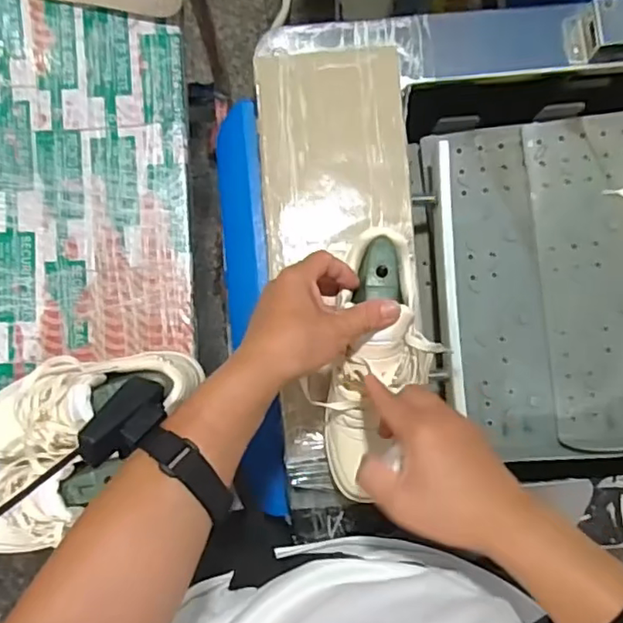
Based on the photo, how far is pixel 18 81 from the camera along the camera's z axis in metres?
0.744

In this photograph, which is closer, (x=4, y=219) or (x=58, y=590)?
(x=58, y=590)

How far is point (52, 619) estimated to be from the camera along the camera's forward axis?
1.012ft

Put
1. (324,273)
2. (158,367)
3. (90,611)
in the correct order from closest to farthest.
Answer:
(90,611) → (324,273) → (158,367)

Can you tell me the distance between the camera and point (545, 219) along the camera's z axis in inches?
28.16

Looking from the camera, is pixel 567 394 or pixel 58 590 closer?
pixel 58 590

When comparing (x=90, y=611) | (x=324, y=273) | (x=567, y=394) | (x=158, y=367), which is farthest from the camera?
(x=567, y=394)

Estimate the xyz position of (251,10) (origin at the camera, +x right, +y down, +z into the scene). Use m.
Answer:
(-0.142, -0.697, 1.485)

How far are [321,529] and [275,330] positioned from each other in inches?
10.68

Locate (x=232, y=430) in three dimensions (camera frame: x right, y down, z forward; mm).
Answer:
(-57, 87, 423)

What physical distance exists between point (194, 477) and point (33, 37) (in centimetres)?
61.8

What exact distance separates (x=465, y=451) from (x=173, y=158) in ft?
1.695

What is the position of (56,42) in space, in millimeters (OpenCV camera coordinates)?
(-307, -317, 752)

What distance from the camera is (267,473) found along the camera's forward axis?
0.685 meters

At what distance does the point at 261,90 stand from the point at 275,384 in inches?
14.70

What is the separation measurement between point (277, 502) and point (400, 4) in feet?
2.557

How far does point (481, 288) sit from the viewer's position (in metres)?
0.716

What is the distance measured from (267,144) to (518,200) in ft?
0.985

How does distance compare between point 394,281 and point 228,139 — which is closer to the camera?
point 394,281

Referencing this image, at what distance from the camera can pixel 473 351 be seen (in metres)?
0.708

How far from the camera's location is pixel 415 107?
0.722 metres

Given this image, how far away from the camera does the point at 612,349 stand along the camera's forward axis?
2.273 feet

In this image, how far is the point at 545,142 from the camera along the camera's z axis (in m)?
0.723
